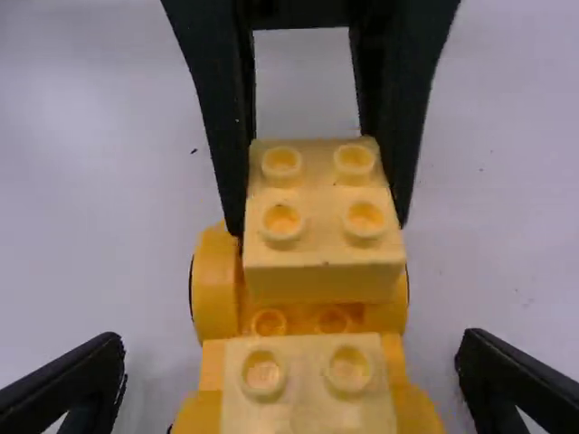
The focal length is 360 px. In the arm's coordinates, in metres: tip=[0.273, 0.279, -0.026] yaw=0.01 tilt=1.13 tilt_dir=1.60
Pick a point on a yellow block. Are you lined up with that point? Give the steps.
Yellow block: at (324, 281)
Going straight down, the gripper lands at: (293, 351)
Error right in the image ≈ 0.007 m
Error up in the image ≈ 0.004 m
Image right, in the arm's axes = (cos(yaw), sin(yaw)) = (cos(0.01), sin(0.01)) = (1.000, 0.010)
Image up, in the arm's axes = (-sin(yaw), cos(yaw)) = (-0.010, 1.000)
Move = error right × image right + error up × image up = 0.007 × (1.000, 0.010) + 0.004 × (-0.010, 1.000) = (0.007, 0.004) m
Goal = tip + move = (0.273, 0.279) + (0.007, 0.004) = (0.280, 0.283) m
Length of the move = √(0.007² + 0.004²) = 0.008 m
Lined up (within 0.02 m)? 0.008 < 0.02, so yes
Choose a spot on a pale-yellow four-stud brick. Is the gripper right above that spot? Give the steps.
Pale-yellow four-stud brick: at (324, 231)
Going straight down, the gripper lands at: (293, 351)
Error right in the image ≈ 0.007 m
Error up in the image ≈ 0.011 m
Image right, in the arm's axes = (cos(yaw), sin(yaw)) = (cos(0.01), sin(0.01)) = (1.000, 0.010)
Image up, in the arm's axes = (-sin(yaw), cos(yaw)) = (-0.010, 1.000)
Move = error right × image right + error up × image up = 0.007 × (1.000, 0.010) + 0.011 × (-0.010, 1.000) = (0.007, 0.011) m
Goal = tip + move = (0.273, 0.279) + (0.007, 0.011) = (0.280, 0.290) m
Length of the move = √(0.007² + 0.011²) = 0.013 m
Lined up (within 0.02 m)? 0.013 < 0.02, so yes
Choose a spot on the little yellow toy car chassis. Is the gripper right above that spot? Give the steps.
Little yellow toy car chassis: at (215, 285)
Going straight down, the gripper lands at: (293, 351)
Error right in the image ≈ -0.020 m
Error up in the image ≈ 0.012 m
Image right, in the arm's axes = (cos(yaw), sin(yaw)) = (cos(0.01), sin(0.01)) = (1.000, 0.010)
Image up, in the arm's axes = (-sin(yaw), cos(yaw)) = (-0.010, 1.000)
Move = error right × image right + error up × image up = -0.020 × (1.000, 0.010) + 0.012 × (-0.010, 1.000) = (-0.020, 0.012) m
Goal = tip + move = (0.273, 0.279) + (-0.020, 0.012) = (0.253, 0.291) m
Length of the move = √((-0.020)² + 0.012²) = 0.023 m
Lined up (within 0.02 m)? 0.023 ≥ 0.02, so no
